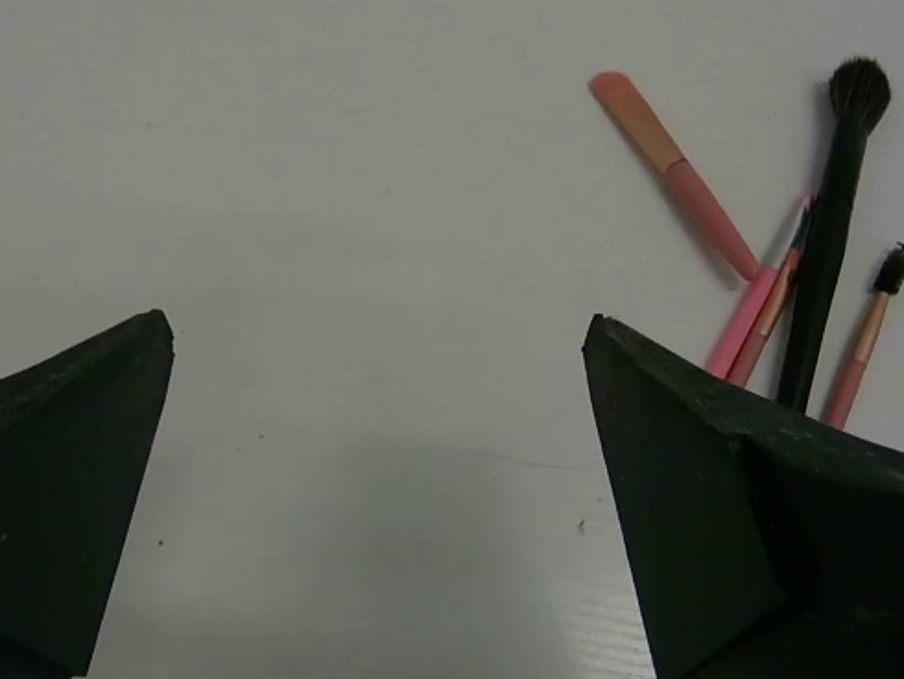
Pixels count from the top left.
Input: After the wrist spins the camera 180 degrees about its viewing axis, where does the dark tuft at pixel (858, 87) appear, right or left?
Output: left
Input: In photo terms, if a rope tied to the pink pencil at pixel (761, 286) is pulled leftwards, does the pink pencil at pixel (761, 286) move toward the centre or away from the centre?
Output: toward the centre
